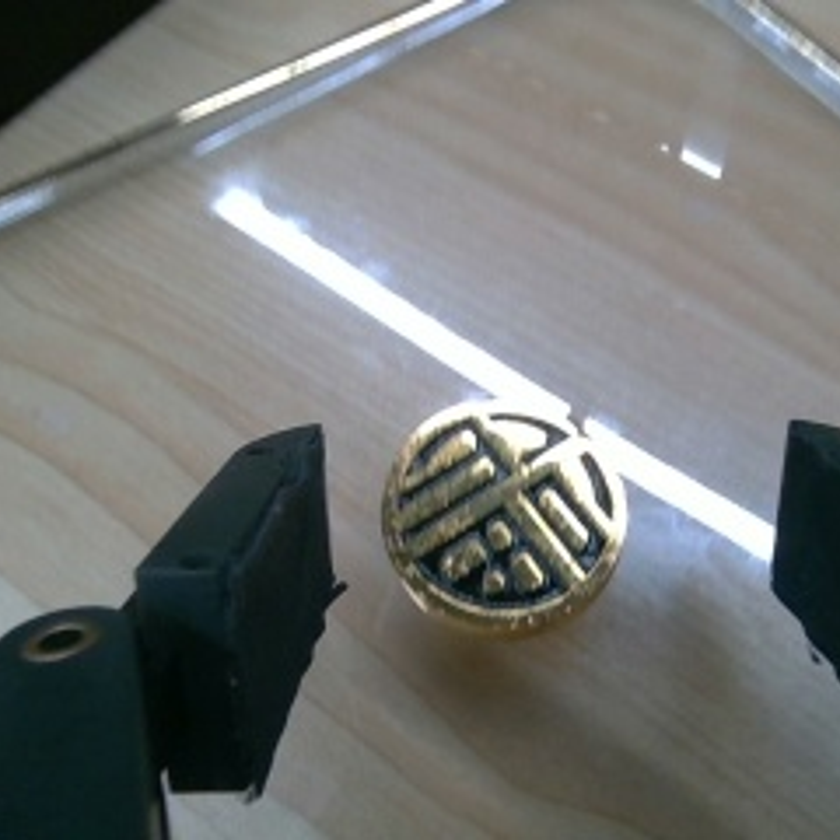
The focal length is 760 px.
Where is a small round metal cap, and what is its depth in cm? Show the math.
Position in the image: (502, 498)
Edge pixels: (385, 488), (618, 551)
Size in pixels = √((618 - 385)² + (551 - 488)²) = 241 px
Physical size ≈ 3.2 cm
Depth = focal length × physical size / size in pixels = 760 × 3.2 / 241 = 10.1 cm
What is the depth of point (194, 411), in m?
0.14
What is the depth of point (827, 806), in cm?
11.1
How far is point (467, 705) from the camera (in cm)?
11.9
